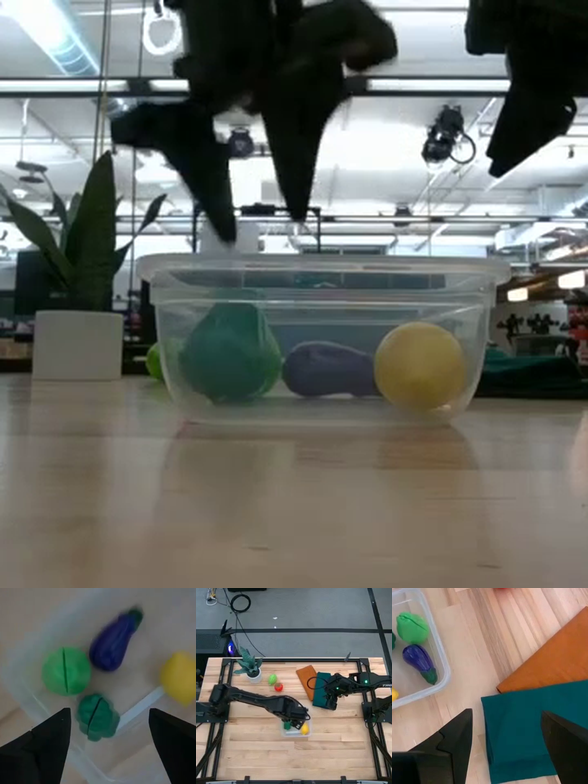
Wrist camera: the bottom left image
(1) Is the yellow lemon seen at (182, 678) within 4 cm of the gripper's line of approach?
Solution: No.
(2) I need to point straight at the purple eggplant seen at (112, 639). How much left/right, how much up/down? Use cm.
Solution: Right: 0.7 cm, up: 4.1 cm.
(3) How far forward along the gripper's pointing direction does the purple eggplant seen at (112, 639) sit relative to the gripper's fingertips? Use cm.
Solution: 7.7 cm.
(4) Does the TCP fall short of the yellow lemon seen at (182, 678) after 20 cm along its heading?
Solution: No.
